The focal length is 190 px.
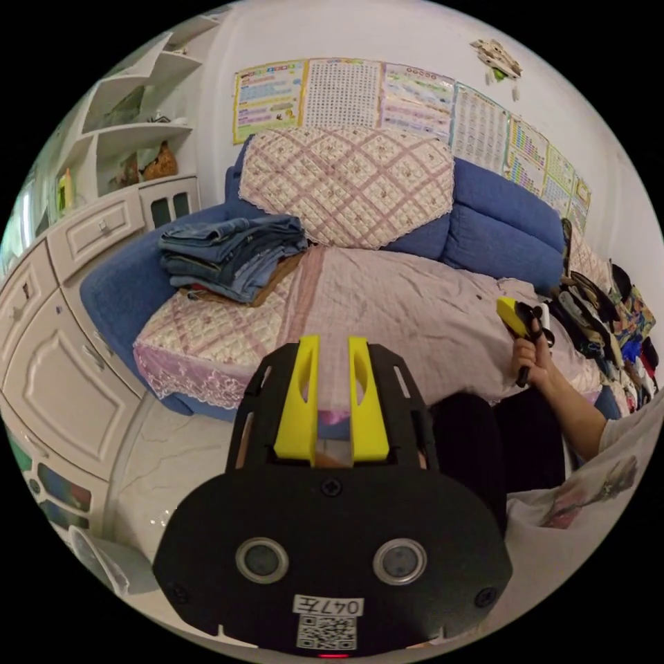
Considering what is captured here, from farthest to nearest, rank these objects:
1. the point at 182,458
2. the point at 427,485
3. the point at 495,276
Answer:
the point at 495,276
the point at 182,458
the point at 427,485

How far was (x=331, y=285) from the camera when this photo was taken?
2.585ft

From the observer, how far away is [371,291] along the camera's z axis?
0.776 m

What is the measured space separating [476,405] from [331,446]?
0.863 m

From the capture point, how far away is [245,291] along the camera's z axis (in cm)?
65.8

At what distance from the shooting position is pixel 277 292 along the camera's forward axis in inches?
30.03

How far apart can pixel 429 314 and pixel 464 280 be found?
0.550m

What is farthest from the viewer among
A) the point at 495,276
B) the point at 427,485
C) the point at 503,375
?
the point at 495,276

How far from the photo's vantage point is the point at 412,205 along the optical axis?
2.938 feet

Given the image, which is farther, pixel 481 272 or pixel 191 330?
pixel 481 272

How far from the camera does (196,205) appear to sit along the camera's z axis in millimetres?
1224

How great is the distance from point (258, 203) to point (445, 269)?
118.5 centimetres

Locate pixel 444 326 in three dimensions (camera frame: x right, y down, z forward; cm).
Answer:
(39.6, -3.7, 64.2)

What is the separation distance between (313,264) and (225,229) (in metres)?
0.469

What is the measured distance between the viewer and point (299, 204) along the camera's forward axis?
0.932 m

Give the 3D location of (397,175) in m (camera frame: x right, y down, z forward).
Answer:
(0.345, -0.895, 0.827)

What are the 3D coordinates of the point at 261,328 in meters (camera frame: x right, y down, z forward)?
(-0.240, -0.028, 0.605)

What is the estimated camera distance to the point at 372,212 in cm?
93.1

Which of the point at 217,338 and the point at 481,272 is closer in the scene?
the point at 217,338

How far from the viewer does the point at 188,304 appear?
2.176ft

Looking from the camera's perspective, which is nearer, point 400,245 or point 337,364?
point 337,364

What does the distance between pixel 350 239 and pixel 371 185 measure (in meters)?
0.337

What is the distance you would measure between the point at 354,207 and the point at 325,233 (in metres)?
0.218
